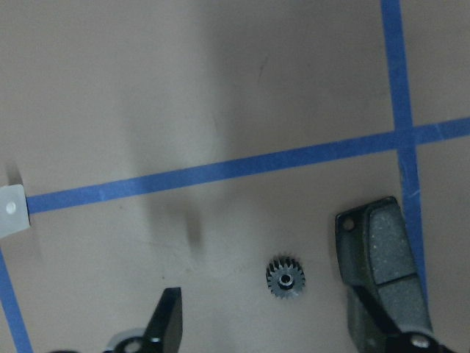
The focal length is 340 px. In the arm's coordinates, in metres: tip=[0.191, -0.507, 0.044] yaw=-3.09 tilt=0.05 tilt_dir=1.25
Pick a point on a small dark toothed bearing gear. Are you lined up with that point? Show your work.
Small dark toothed bearing gear: at (284, 272)
Going straight down, the gripper lands at: (259, 264)
Gap right in the picture ≈ 0.015 m
Gap up in the picture ≈ -0.004 m
Picture right, in the arm's axes = (cos(yaw), sin(yaw)) = (cos(-3.09), sin(-3.09)) = (-0.999, -0.052)
Picture up, in the arm's axes = (-sin(yaw), cos(yaw)) = (0.052, -0.999)
Move = gap right · picture right + gap up · picture up = 0.015 · (-0.999, -0.052) + (-0.004) · (0.052, -0.999) = (-0.015, 0.003) m
Goal = tip + move = (0.191, -0.507) + (-0.015, 0.003) = (0.176, -0.504) m
Length of the move = √((-0.015)² + 0.003²) = 0.015 m
Lined up (within 0.02 m)? 0.015 < 0.02, so yes
